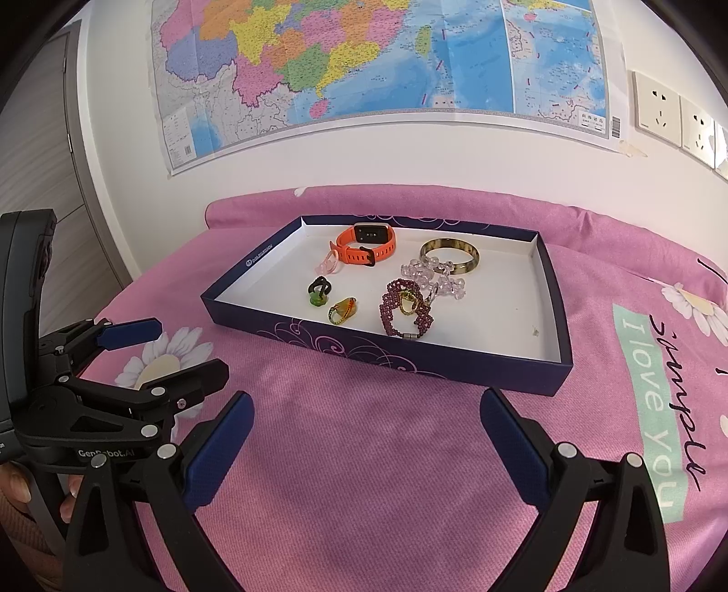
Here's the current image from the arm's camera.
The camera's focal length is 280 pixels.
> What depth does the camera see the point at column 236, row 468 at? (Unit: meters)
0.136 m.
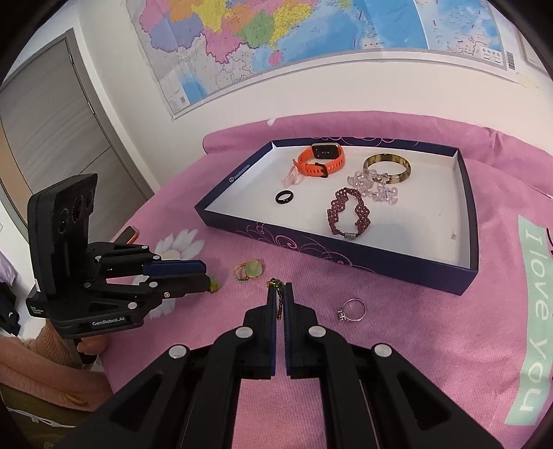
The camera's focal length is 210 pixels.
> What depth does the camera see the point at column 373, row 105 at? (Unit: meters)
0.279 m.
